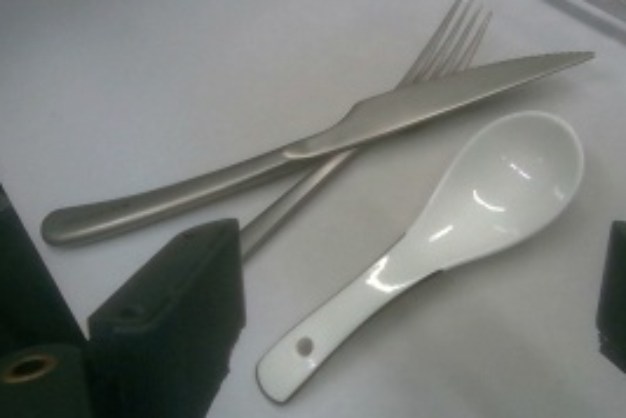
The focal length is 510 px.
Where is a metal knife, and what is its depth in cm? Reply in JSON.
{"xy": [411, 104], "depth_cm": 20.6}
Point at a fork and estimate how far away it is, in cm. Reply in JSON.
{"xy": [446, 55], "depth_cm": 23.0}
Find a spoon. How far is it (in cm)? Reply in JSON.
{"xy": [507, 184], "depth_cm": 17.8}
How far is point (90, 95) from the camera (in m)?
0.247
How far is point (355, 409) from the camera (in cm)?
16.1
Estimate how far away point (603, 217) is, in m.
0.183
